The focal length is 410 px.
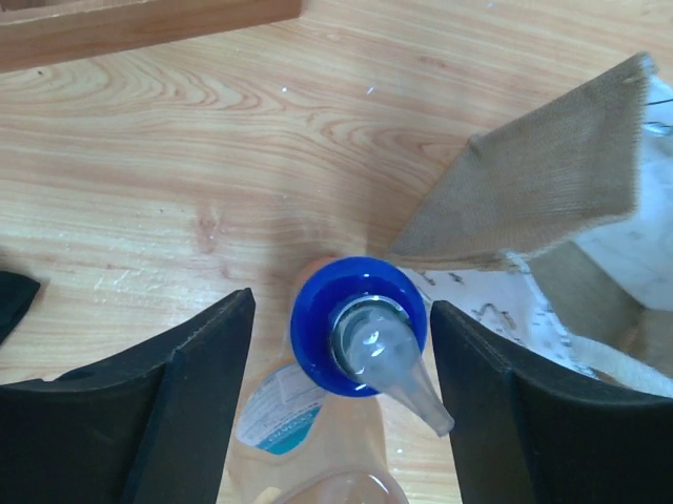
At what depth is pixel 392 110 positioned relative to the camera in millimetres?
313

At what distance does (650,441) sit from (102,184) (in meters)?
0.311

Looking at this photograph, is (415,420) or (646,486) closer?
(646,486)

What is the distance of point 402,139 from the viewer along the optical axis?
0.314 metres

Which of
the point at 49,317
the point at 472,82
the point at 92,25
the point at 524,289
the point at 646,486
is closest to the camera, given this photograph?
the point at 646,486

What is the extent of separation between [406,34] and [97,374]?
0.322m

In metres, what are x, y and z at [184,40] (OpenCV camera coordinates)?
(-0.111, -0.151, 0.285)

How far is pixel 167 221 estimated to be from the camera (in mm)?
284

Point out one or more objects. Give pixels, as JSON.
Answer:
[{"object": "bag", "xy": [547, 179]}]

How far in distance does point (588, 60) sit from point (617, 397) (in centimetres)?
37.4

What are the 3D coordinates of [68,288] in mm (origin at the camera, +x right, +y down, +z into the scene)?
(-184, 22, 272)

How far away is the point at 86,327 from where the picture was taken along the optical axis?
0.274 metres

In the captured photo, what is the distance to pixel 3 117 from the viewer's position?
0.265 metres

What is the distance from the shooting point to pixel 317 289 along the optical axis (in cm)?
14.8

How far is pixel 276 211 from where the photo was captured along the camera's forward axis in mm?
297

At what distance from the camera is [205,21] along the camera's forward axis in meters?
0.271

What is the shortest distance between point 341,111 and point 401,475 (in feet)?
0.920

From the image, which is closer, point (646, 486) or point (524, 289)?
point (646, 486)
